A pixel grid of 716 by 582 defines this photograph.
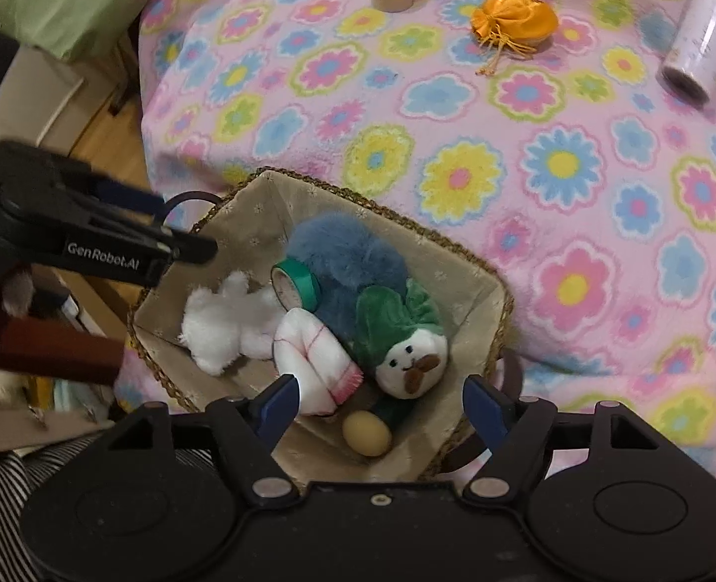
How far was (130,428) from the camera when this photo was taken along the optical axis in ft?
0.241

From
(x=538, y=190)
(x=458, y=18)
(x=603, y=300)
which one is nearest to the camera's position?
(x=603, y=300)

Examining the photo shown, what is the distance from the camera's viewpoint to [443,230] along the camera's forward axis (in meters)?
0.254

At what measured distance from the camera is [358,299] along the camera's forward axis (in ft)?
0.887

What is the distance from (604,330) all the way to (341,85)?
0.962ft

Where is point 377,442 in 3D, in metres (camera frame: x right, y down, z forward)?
(0.013, 0.105, 0.243)

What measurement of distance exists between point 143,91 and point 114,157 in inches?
43.22

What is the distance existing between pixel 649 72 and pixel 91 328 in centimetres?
97.2

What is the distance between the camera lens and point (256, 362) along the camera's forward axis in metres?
0.293

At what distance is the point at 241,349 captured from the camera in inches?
10.99

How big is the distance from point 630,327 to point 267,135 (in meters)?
0.331

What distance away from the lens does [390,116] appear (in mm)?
272

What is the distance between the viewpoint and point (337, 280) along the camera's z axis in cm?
27.5

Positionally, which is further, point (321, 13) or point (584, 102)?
point (321, 13)

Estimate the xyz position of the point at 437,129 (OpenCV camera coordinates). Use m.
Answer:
(0.059, -0.123, 0.261)

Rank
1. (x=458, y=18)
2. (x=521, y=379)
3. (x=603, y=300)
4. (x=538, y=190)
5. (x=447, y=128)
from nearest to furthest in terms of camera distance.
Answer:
1. (x=521, y=379)
2. (x=603, y=300)
3. (x=538, y=190)
4. (x=447, y=128)
5. (x=458, y=18)

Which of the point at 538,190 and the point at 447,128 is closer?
the point at 538,190

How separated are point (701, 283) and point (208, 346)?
37.6cm

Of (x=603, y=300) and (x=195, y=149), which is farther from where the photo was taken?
(x=195, y=149)

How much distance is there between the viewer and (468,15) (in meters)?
0.307

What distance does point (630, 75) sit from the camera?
250 millimetres

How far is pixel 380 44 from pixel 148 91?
343 millimetres

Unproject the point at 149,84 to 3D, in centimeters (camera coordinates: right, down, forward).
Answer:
(-30.3, -29.2, 40.9)
